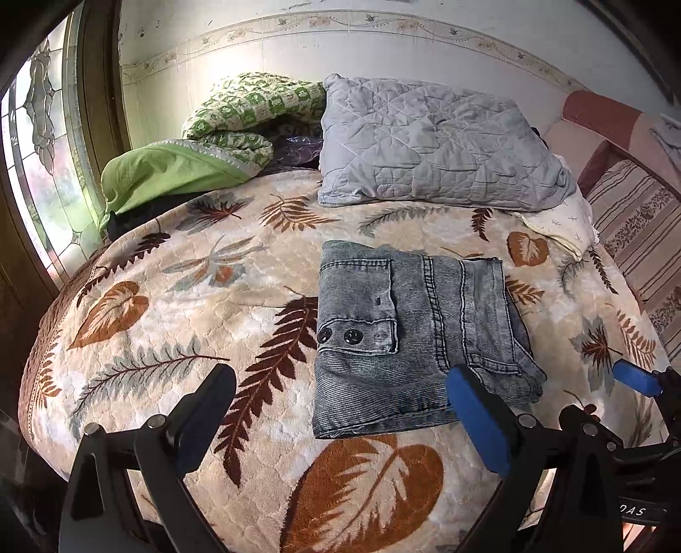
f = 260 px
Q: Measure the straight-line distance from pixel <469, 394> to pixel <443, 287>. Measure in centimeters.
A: 19.2 centimeters
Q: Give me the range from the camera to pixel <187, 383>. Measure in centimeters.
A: 21.6 centimeters
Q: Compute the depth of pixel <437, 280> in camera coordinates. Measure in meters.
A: 0.266 meters
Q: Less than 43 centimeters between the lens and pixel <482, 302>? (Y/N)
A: Y
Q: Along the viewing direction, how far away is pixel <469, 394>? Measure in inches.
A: 3.3 inches
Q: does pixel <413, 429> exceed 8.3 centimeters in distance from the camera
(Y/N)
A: Y
